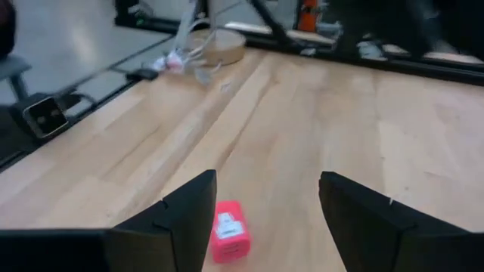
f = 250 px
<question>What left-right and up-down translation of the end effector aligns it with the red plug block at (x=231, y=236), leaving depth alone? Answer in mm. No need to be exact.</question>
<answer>Left 20 millimetres, down 90 millimetres.</answer>
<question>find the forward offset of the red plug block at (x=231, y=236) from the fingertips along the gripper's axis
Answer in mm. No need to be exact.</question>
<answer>61 millimetres.</answer>
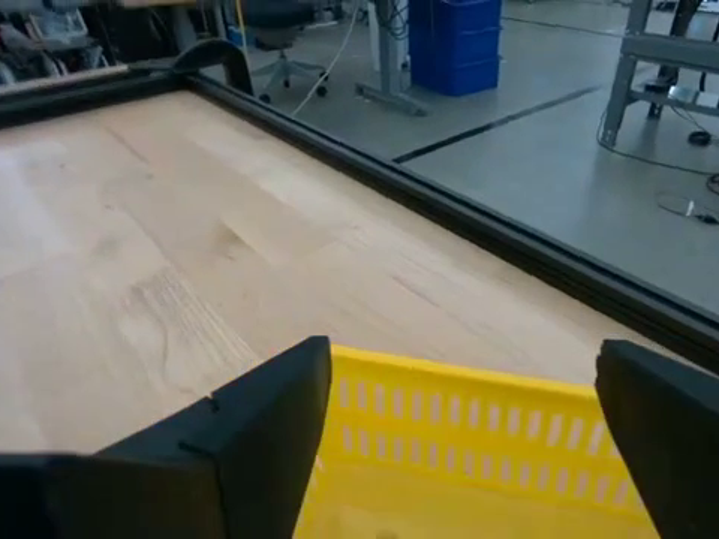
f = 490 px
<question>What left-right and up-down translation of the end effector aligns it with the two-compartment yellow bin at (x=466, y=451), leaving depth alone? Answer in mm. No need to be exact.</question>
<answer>Right 9 millimetres, down 68 millimetres.</answer>
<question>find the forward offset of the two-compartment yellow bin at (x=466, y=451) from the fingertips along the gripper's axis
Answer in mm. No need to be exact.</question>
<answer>46 millimetres.</answer>
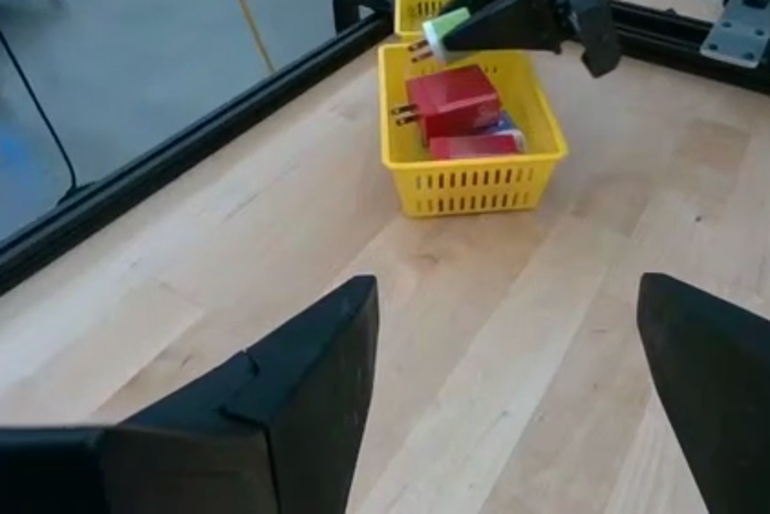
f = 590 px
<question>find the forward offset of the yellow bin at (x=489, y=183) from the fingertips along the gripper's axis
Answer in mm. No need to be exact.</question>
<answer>255 millimetres.</answer>
